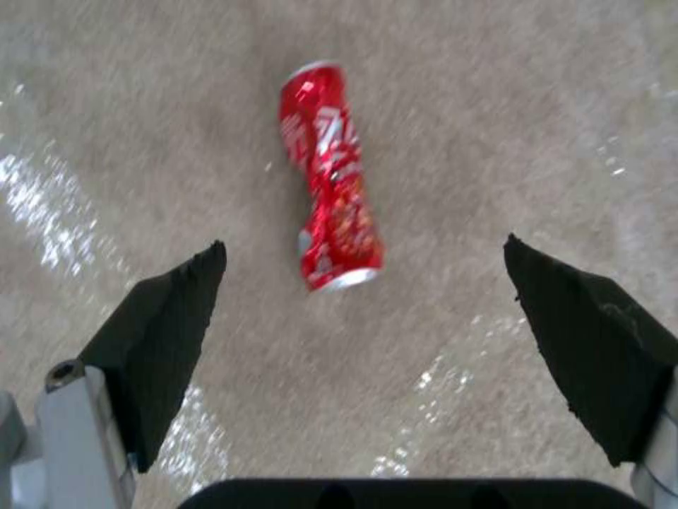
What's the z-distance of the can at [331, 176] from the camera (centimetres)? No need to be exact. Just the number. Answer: 24
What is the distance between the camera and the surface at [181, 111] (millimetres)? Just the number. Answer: 273
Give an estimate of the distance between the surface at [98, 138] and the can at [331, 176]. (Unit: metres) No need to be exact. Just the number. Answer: 0.17
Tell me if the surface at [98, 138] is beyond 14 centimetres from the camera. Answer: yes
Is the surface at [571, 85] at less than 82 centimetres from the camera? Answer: yes
